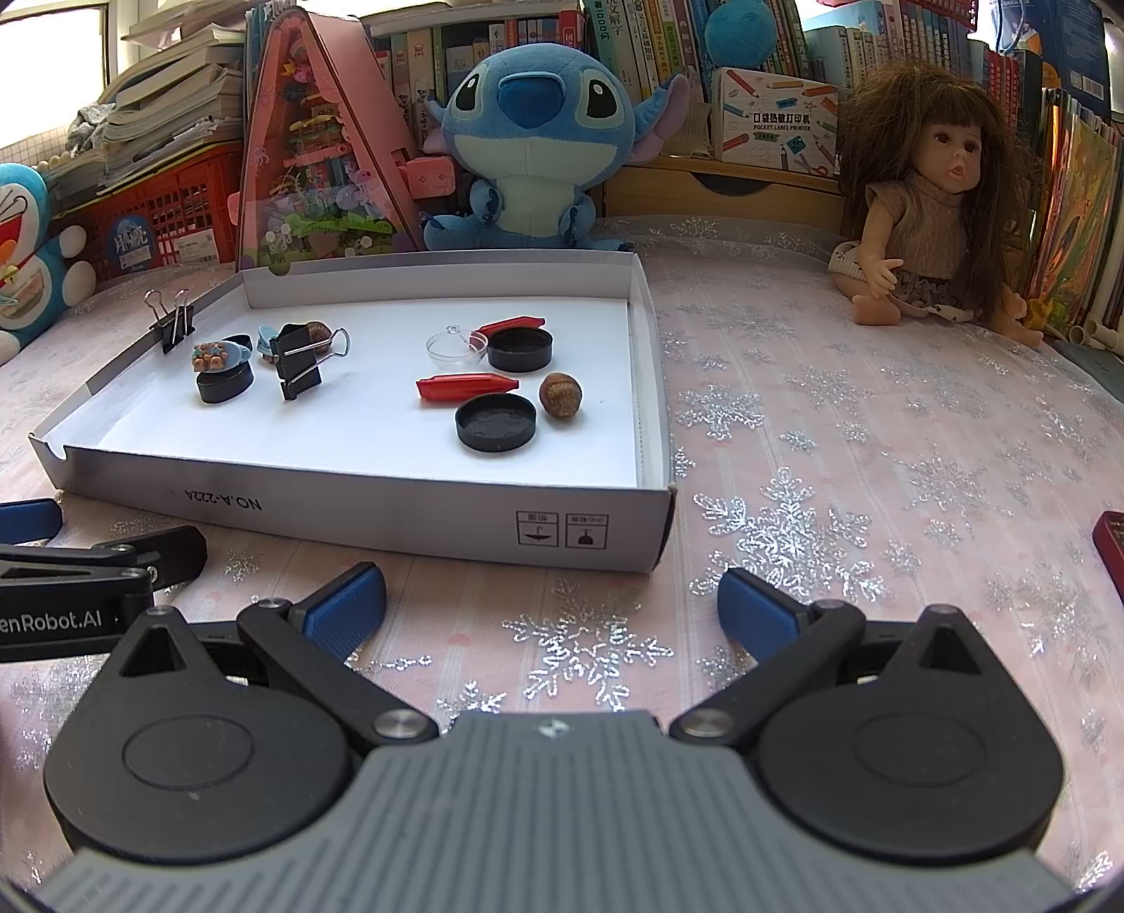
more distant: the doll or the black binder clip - The doll
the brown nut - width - 18 mm
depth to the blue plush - 330 mm
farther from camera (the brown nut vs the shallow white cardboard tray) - The brown nut
